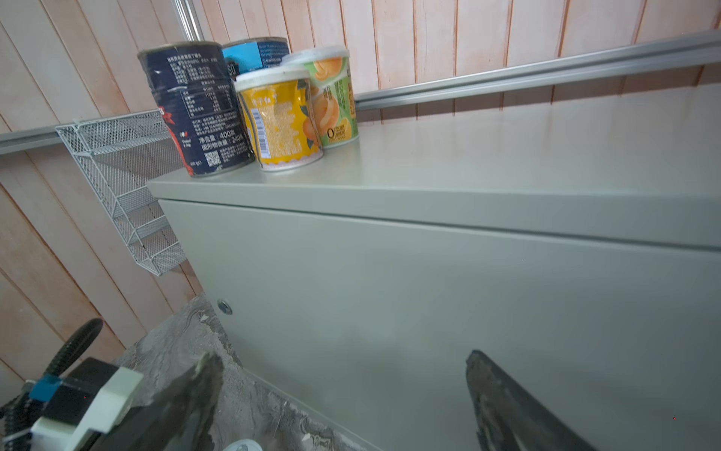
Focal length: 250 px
For alignment with the yellow can at (274, 90), the direction of travel is left.
In the wrist camera image, pointing straight at the yellow can at (274, 90) requires the gripper to move up.
The remaining forward travel before the fingers are even with the yellow can at (274, 90) is 16.3 cm.
